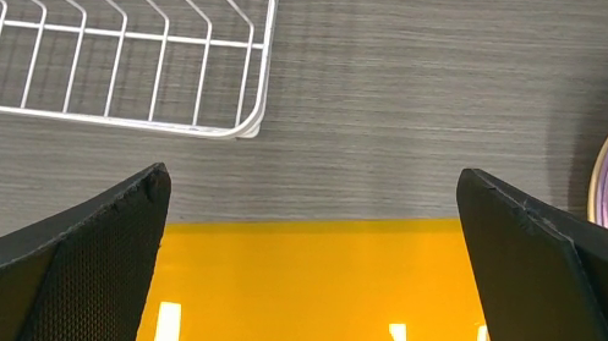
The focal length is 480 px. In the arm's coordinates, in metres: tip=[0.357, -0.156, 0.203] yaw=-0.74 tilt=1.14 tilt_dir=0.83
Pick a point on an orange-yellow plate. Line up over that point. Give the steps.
Orange-yellow plate: at (294, 317)
Spot straight below the gripper: (321, 218)
Offset right in the picture ≈ -0.018 m
Offset up in the picture ≈ -0.064 m
Picture right, in the arm's axes = (cos(yaw), sin(yaw)) = (cos(-0.74), sin(-0.74)) = (0.738, -0.674)
Picture up, in the arm's axes = (-sin(yaw), cos(yaw)) = (0.674, 0.738)
Move = offset right × picture right + offset up × picture up = -0.018 × (0.738, -0.674) + (-0.064) × (0.674, 0.738) = (-0.056, -0.035) m
Goal = tip + move = (0.357, -0.156) + (-0.056, -0.035) = (0.301, -0.191) m
Distance to move = √((-0.056)² + (-0.035)²) = 0.066 m
Already lined up (within 0.02 m)? 0.066 ≥ 0.02, so no
